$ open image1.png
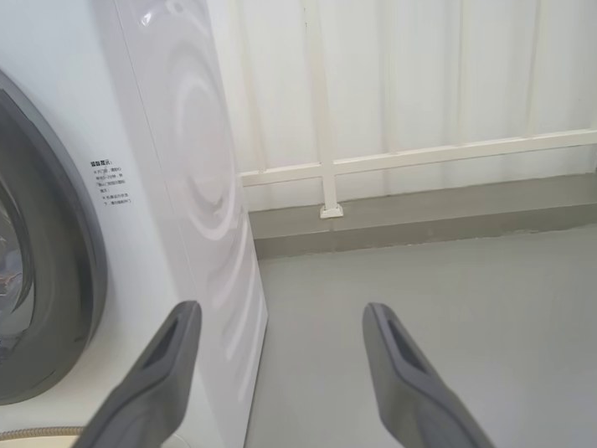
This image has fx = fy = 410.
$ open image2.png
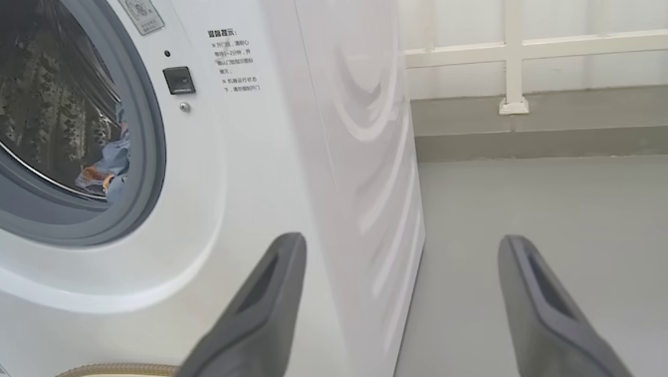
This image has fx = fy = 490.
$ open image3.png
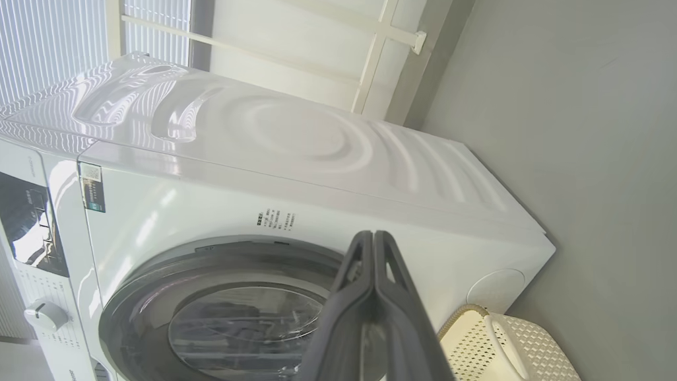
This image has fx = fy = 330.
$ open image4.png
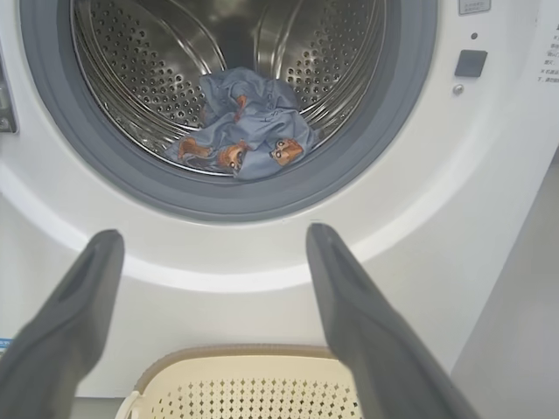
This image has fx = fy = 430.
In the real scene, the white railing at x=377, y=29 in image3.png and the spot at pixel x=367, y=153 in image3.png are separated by 0.77 meters, point to point.
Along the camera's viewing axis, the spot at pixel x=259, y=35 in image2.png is 0.36 meters out.
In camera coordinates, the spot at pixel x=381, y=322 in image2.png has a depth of 0.61 meters.
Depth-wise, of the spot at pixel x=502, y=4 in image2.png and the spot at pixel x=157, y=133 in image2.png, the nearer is the spot at pixel x=157, y=133 in image2.png.
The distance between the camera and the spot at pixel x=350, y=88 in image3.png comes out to 1.36 meters.
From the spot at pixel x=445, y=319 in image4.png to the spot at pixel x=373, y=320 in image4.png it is 0.48 meters.
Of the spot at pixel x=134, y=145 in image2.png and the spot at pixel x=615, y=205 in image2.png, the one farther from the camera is the spot at pixel x=615, y=205 in image2.png.
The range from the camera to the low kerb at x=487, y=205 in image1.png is 1.29 meters.
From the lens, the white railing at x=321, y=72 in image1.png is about 1.28 meters away.
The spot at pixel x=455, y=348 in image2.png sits 0.70 meters from the camera.
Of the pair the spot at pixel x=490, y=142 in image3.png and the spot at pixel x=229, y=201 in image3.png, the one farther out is the spot at pixel x=490, y=142 in image3.png.
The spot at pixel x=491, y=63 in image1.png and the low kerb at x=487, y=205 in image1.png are 0.40 meters apart.
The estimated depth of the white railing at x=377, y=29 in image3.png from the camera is 1.21 meters.
